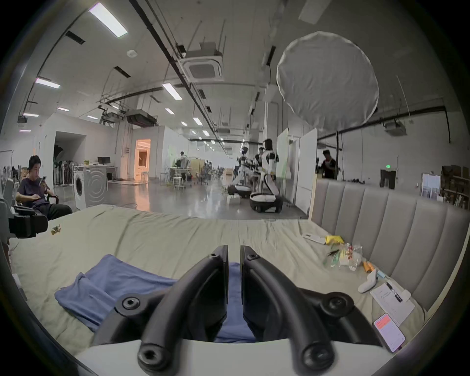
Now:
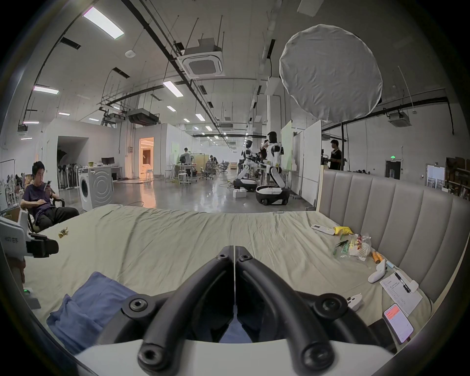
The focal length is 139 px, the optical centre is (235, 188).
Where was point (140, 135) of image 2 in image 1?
[137, 137]
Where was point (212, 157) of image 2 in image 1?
[208, 162]
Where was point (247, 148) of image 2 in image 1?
[243, 155]
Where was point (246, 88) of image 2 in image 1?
[244, 94]
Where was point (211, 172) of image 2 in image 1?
[206, 177]
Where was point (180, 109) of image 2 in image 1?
[178, 112]
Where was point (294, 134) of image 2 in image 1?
[290, 141]
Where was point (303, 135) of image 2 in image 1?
[299, 143]
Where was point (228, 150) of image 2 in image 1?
[224, 156]
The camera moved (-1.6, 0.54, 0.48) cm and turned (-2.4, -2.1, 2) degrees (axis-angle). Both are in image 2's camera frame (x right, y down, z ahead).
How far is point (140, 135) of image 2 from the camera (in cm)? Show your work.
In image 1: (137, 137)
Lens distortion: too large to triangulate
Depth by eye ≈ 609.3 cm
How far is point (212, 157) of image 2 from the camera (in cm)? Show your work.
In image 1: (208, 162)
Lens distortion: small
Without the rotation = (208, 162) rotated by (2.4, 2.1, -2) degrees = (212, 157)
Parallax in x = 212 - 212 = 0 px, too small to triangulate
Depth by eye ≈ 679.7 cm
